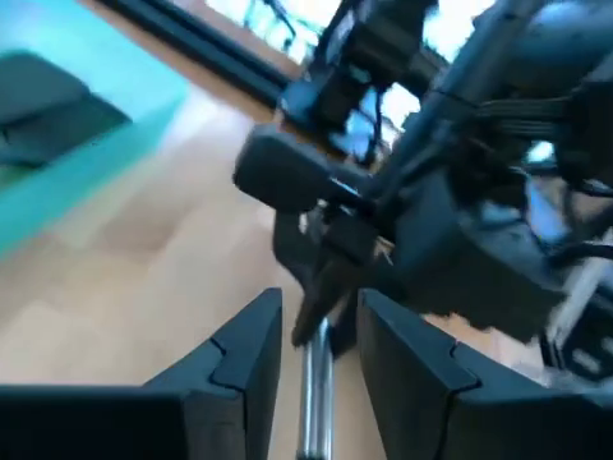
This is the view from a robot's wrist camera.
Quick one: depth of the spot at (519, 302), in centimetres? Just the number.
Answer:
15.9
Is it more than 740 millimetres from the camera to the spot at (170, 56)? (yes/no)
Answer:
no
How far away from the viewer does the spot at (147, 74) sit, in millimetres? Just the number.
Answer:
394
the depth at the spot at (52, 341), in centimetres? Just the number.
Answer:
24.5
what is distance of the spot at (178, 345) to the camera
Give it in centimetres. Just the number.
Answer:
28.4
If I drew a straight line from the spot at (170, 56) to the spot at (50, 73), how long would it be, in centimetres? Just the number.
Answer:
16.4
